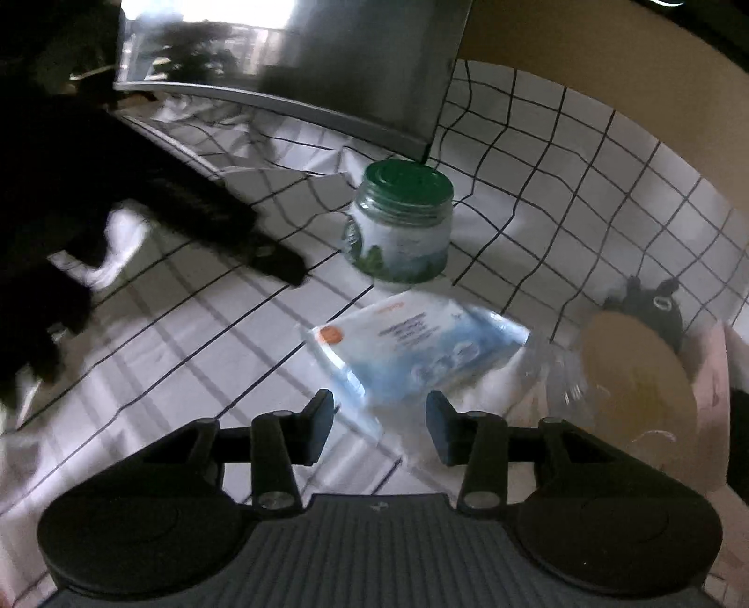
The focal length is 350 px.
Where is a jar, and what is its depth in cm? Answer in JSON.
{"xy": [400, 225], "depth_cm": 23.5}
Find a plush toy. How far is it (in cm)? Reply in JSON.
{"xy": [653, 304], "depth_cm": 21.6}
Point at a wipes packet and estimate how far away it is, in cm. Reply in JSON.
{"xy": [412, 349], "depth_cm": 21.9}
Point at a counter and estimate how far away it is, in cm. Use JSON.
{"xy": [196, 328], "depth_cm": 19.9}
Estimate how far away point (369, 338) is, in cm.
21.7
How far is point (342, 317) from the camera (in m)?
0.226
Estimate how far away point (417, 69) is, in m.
0.219
